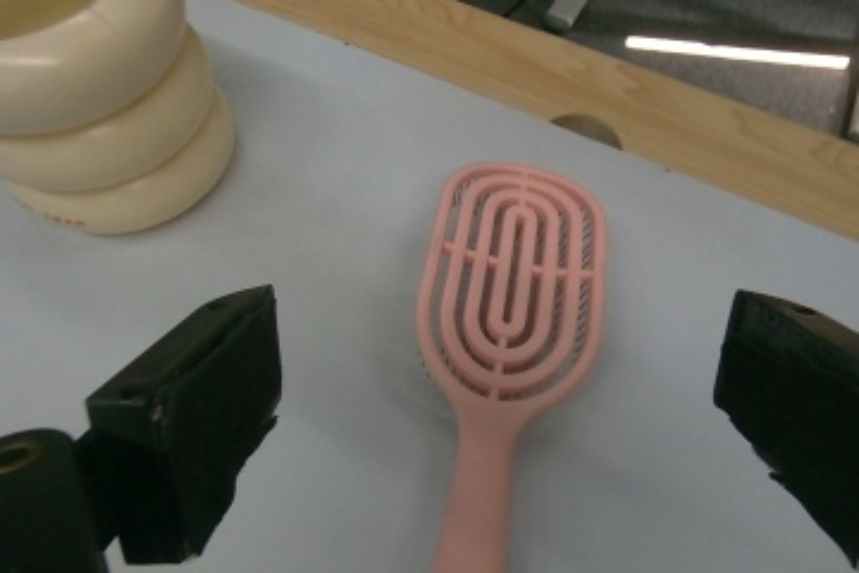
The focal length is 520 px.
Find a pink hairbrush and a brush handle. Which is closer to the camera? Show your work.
Pink hairbrush: pixel (511, 294), depth ≈ 21.0 cm
Brush handle: pixel (483, 547), depth ≈ 16.7 cm
Compare the depths: 16.7 < 21.0
Answer: brush handle
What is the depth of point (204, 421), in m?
0.07
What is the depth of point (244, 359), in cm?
7.7
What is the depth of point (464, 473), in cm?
18.2
